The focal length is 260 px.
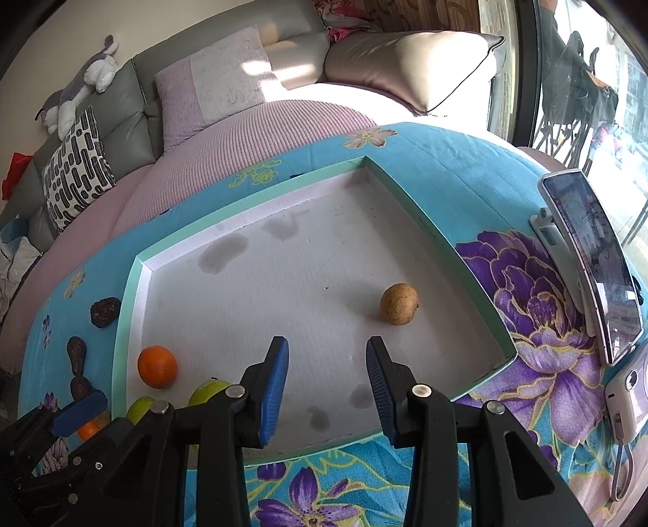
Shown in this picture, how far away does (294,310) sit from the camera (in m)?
0.188

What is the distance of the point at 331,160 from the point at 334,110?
0.213 meters

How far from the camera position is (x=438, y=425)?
0.055 metres

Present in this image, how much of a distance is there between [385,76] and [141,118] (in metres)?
0.911

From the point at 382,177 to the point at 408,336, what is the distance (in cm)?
15.1

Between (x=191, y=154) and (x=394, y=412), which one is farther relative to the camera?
(x=191, y=154)

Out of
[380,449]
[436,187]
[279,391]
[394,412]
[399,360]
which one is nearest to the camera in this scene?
[394,412]

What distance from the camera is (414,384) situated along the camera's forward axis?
7.6 centimetres

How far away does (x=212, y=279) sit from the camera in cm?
22.9

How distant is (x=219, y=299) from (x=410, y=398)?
187 millimetres

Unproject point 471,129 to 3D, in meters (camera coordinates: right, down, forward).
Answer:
(0.230, -0.215, 0.312)

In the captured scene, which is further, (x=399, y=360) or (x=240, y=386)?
(x=399, y=360)

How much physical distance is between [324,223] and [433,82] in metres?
0.402

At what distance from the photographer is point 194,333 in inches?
7.68

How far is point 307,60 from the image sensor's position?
2.264ft

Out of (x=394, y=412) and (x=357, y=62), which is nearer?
(x=394, y=412)

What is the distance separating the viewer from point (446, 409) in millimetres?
61

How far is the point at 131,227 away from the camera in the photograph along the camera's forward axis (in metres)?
0.398

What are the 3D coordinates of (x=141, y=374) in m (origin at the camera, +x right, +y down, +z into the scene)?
(-0.145, 0.085, 0.149)

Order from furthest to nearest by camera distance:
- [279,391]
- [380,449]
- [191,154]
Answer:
[191,154], [380,449], [279,391]

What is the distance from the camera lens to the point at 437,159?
0.889 ft

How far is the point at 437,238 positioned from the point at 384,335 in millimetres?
79

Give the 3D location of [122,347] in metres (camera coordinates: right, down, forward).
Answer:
(-0.194, 0.077, 0.178)
